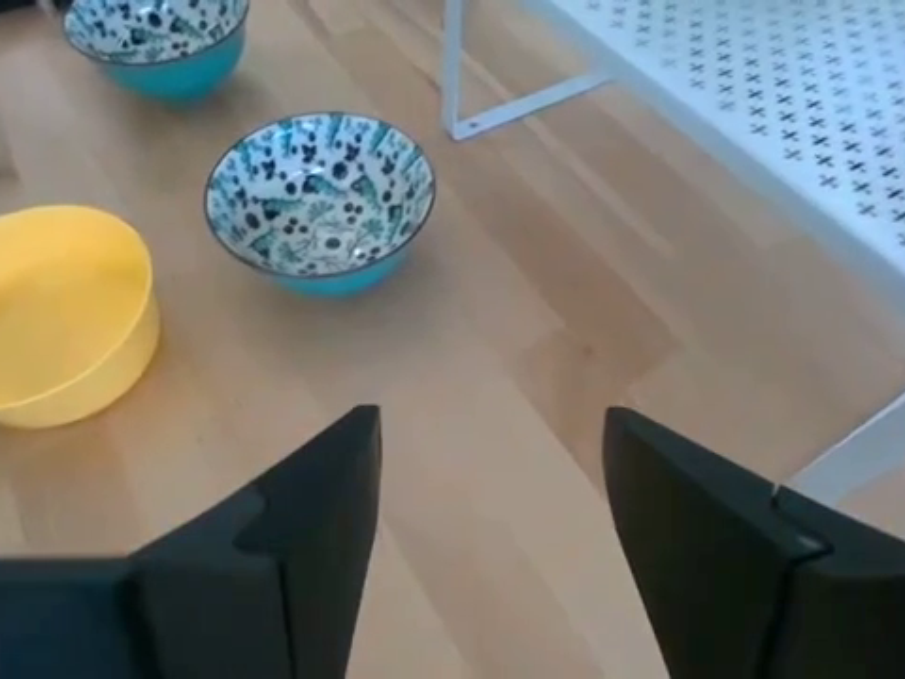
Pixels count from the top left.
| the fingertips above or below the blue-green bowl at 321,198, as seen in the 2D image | Below. |
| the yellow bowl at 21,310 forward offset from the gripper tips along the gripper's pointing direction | 23.5 cm. |
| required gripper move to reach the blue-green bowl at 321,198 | Left: 8.4 cm / up: 0.6 cm / forward: 28.3 cm. |
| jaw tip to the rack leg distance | 20.7 cm. |
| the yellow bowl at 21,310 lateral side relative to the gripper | Left. |
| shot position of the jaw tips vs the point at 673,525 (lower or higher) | Higher. |
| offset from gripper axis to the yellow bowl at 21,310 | Left: 25.0 cm / down: 5.0 cm. |
